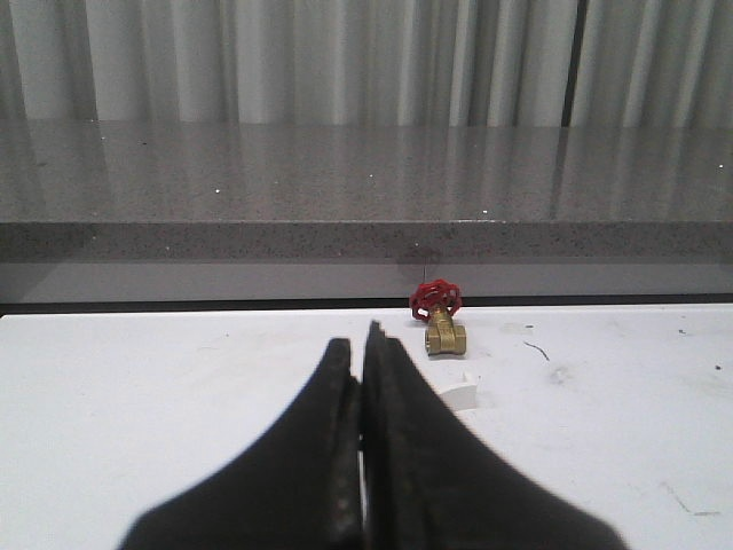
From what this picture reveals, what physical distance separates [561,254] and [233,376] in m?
0.347

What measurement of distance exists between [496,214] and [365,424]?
1.624 ft

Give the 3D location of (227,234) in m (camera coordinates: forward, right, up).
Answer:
(0.554, -0.138, 0.015)

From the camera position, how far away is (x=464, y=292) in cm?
60.1

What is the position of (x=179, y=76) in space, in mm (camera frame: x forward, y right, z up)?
(1046, -348, 321)

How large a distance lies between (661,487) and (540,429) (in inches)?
3.25

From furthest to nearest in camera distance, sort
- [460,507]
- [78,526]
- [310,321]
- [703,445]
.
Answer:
1. [310,321]
2. [703,445]
3. [78,526]
4. [460,507]

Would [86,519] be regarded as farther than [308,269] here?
No

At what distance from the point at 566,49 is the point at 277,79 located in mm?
554

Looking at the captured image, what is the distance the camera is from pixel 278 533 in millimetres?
56

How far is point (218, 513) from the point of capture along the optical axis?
0.060 m

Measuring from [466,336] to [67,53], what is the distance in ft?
3.039

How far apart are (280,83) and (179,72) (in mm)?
183

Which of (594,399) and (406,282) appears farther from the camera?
(406,282)

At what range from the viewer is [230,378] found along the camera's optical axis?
0.463 meters

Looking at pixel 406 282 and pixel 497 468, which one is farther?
pixel 406 282

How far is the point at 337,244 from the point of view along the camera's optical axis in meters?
0.567

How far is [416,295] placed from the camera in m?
0.545

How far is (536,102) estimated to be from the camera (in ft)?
3.750

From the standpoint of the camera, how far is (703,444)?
40.0 cm

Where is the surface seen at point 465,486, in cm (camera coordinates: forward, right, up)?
(6.8, 1.2, -2.8)

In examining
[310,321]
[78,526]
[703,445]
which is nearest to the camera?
[78,526]

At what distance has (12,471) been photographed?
0.362m
